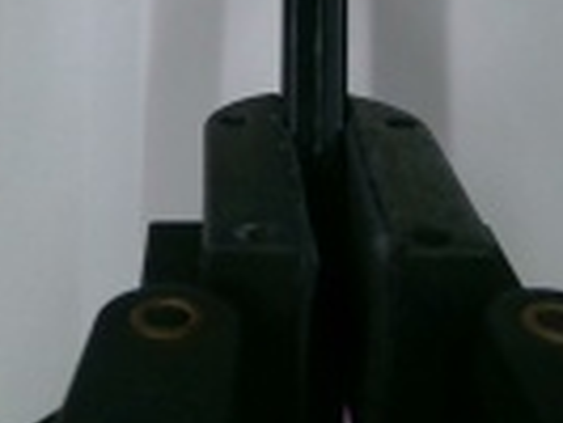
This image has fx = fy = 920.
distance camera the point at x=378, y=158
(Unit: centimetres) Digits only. 9.0
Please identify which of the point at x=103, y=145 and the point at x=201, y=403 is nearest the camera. point at x=201, y=403
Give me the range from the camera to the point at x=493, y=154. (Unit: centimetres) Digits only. 13.6
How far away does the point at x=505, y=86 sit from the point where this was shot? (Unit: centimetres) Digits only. 13.7
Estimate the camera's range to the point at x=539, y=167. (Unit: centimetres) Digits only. 13.6
